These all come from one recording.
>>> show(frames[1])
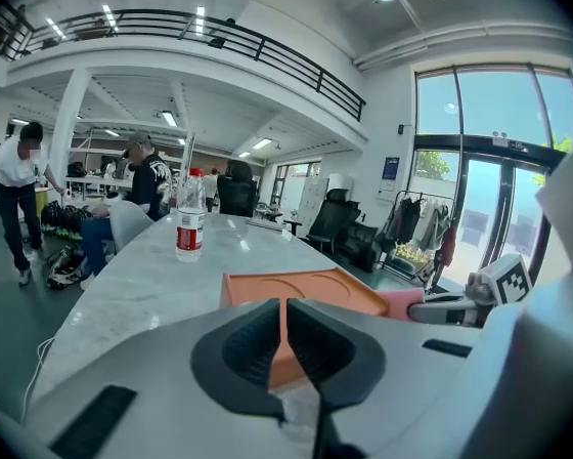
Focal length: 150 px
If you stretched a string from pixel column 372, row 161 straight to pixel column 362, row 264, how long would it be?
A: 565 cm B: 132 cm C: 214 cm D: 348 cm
C
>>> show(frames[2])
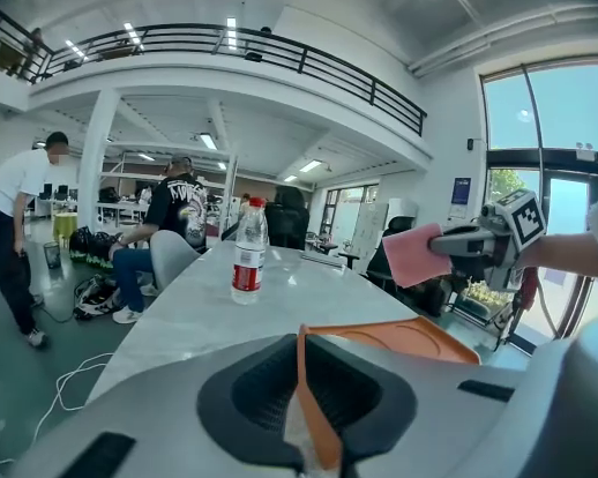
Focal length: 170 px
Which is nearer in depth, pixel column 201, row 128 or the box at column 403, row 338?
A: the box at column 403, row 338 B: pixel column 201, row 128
A
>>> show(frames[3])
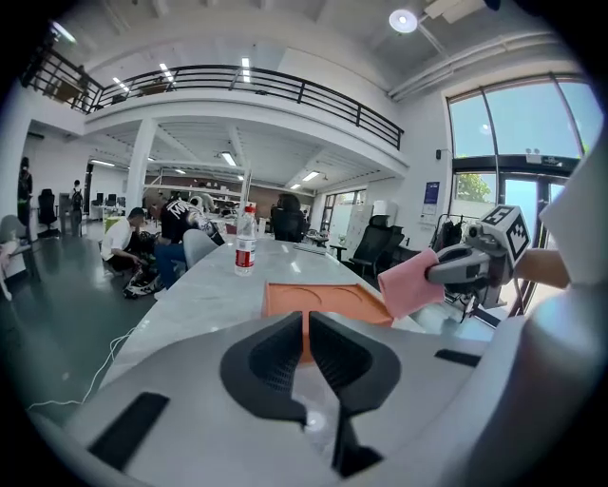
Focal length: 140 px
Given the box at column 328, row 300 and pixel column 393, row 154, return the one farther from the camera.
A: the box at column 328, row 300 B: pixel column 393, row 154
B
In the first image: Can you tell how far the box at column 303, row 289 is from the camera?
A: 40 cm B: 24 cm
B
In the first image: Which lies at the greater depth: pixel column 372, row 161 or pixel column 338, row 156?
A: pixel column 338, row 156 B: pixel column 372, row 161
A
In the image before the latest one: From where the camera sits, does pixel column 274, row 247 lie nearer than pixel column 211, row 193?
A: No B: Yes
B
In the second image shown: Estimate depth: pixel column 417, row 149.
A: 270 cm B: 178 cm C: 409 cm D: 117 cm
A
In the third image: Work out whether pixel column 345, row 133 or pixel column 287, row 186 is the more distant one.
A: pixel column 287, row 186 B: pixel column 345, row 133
A
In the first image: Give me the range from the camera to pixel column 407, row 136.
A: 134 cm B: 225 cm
B
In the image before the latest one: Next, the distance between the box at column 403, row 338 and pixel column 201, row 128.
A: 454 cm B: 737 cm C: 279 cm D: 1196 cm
A
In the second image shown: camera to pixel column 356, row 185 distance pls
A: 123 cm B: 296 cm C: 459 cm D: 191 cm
C
